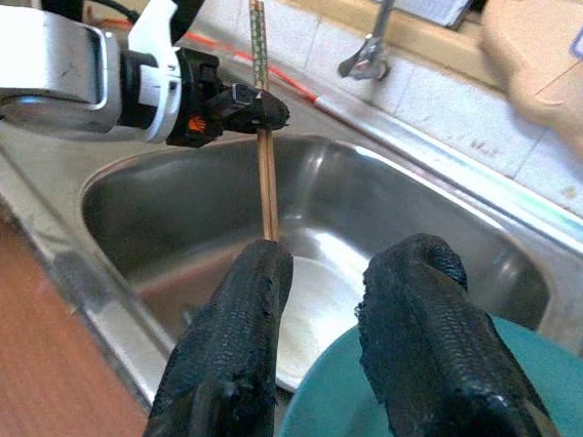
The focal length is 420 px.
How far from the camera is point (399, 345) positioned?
0.245 ft

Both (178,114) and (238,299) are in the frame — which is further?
(178,114)

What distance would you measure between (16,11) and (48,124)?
5.9 centimetres

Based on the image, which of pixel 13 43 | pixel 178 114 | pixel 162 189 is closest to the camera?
pixel 13 43

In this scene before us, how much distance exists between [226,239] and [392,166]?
22.7cm

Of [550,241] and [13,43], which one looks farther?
[550,241]

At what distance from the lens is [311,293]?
50.5 cm

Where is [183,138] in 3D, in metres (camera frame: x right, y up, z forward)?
(-0.074, 0.054, 0.283)

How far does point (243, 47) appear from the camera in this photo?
74.7cm

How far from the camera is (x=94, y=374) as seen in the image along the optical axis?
188mm

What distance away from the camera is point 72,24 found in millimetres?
234

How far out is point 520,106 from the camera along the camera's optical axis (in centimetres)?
46.9

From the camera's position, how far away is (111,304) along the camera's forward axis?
0.728ft

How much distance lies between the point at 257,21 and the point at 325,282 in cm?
31.7

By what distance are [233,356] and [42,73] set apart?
221mm

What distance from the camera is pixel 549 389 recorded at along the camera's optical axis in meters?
0.220

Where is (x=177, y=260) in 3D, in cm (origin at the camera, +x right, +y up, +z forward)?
(-13.2, -4.8, 47.7)

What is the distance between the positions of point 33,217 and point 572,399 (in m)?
0.325

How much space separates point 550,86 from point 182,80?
401 mm

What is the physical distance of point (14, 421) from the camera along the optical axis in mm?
165

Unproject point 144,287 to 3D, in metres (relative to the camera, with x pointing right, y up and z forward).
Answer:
(-0.157, -0.074, 0.442)

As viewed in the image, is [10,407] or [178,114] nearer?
[10,407]

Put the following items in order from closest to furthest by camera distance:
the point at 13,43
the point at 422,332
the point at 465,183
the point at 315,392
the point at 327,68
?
the point at 422,332 → the point at 315,392 → the point at 13,43 → the point at 465,183 → the point at 327,68
